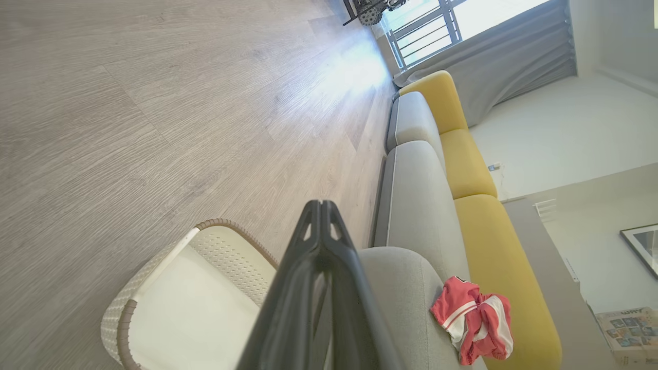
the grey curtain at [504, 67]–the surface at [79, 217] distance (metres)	4.04
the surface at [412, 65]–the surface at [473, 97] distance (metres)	0.94
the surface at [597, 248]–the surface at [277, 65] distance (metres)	2.49
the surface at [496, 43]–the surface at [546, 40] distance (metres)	0.56
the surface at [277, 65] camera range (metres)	1.00
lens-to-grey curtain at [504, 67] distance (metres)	3.08
